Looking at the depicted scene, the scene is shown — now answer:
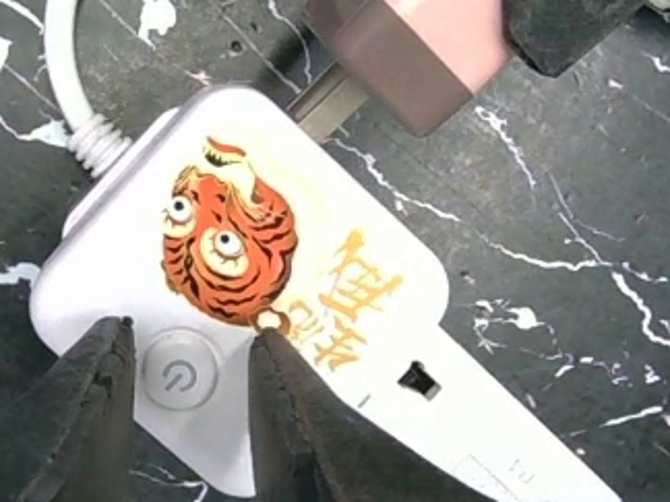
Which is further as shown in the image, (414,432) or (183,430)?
(414,432)

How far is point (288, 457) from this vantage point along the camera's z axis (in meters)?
0.092

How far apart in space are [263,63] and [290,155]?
0.094 m

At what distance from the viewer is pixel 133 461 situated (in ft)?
0.788

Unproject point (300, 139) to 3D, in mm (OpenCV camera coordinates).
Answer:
(-6, -19, 149)

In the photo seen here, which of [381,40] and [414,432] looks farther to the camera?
[414,432]

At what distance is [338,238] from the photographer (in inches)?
5.99

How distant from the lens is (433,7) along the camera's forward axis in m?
0.154

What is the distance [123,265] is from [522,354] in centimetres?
14.6

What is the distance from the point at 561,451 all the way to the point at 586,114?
91 millimetres

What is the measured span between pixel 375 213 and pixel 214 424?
46 mm

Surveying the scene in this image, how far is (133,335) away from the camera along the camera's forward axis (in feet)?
0.491

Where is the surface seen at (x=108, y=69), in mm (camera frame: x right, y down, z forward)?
(-59, -47, 226)

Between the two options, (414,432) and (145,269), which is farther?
(414,432)

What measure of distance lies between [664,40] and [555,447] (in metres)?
0.116

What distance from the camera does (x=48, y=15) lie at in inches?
8.61

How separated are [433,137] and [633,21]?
0.064 meters

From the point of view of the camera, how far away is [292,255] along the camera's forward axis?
15.1 cm

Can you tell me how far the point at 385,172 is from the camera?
24.6cm

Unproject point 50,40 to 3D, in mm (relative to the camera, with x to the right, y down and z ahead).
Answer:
(-73, -54, 219)

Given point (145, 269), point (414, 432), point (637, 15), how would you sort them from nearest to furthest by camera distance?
point (145, 269), point (414, 432), point (637, 15)

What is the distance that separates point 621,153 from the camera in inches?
10.28

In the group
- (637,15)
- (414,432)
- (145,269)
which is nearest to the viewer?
(145,269)
